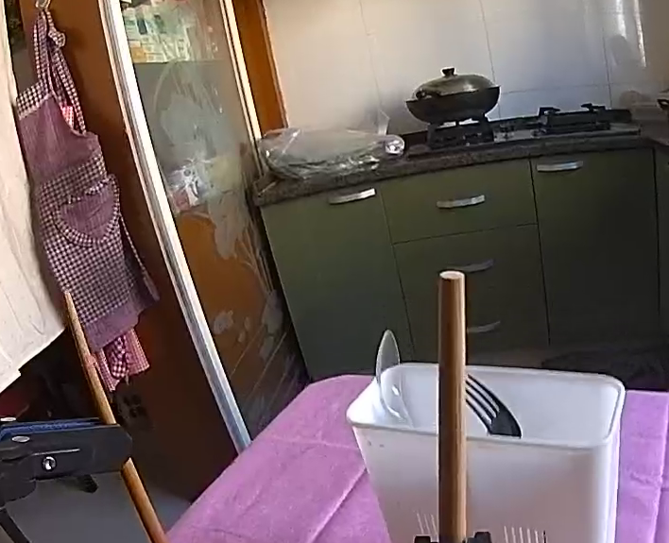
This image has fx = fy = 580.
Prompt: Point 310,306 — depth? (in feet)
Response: 6.6

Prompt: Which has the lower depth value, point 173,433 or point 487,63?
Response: point 173,433

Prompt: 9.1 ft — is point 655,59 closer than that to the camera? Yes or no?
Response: yes

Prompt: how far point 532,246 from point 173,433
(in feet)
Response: 4.1

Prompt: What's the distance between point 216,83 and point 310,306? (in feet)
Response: 2.7

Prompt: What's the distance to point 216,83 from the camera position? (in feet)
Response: 6.0

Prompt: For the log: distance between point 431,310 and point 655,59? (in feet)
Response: 4.5

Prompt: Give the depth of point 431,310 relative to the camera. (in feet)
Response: 6.4

